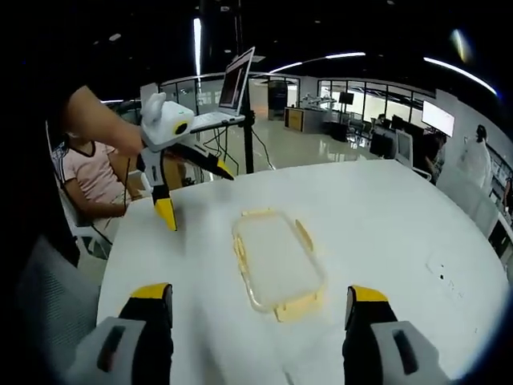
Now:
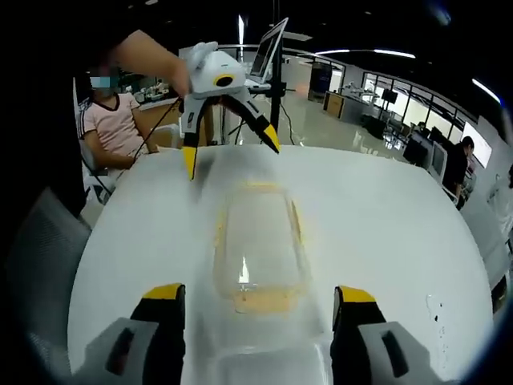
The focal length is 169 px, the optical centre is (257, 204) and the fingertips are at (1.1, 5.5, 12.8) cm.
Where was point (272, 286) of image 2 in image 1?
[301, 292]
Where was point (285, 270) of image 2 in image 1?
[307, 277]
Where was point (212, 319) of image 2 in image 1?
[261, 334]
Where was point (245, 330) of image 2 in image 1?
[289, 334]
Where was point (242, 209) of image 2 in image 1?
[252, 235]
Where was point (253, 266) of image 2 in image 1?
[280, 280]
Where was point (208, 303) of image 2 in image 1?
[252, 321]
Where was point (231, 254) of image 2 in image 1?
[258, 275]
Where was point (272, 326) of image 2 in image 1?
[312, 324]
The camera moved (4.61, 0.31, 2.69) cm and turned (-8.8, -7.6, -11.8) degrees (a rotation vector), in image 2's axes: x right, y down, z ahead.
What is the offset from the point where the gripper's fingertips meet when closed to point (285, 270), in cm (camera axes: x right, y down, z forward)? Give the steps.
Same point in image 1: (307, 277)
Lens distortion: too large to triangulate
Estimated depth ≈ 19.1 cm
Right of the camera ≈ 3.4 cm
Down from the camera ≈ 7.9 cm
From the fingertips = (right, down, depth) − fingertips = (3.4, 7.9, 19.1) − (1.1, 5.5, 12.8) = (2.3, 2.4, 6.3) cm
If I closed now, would that point be between the fingertips? no
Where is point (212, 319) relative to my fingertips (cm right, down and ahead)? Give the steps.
Same point in image 1: (261, 334)
Lens distortion: too large to triangulate
Estimated depth ≈ 14.4 cm
Right of the camera ≈ -4.7 cm
Down from the camera ≈ 12.1 cm
From the fingertips = (right, down, depth) − fingertips = (-4.7, 12.1, 14.4) − (1.1, 5.5, 12.8) = (-5.8, 6.6, 1.6) cm
If I closed now, would that point be between the fingertips? no
